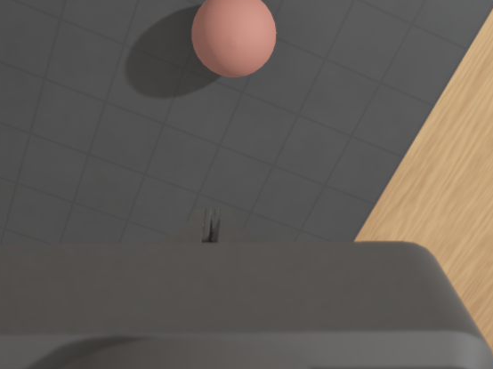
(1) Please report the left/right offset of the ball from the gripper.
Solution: Right: 5mm.
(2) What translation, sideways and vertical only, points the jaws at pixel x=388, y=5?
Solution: Right: 134mm, then up: 39mm.
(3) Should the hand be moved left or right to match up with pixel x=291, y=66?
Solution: Right.
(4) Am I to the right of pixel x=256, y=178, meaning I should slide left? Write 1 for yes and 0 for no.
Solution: 0
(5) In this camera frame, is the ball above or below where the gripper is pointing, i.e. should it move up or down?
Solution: Up.
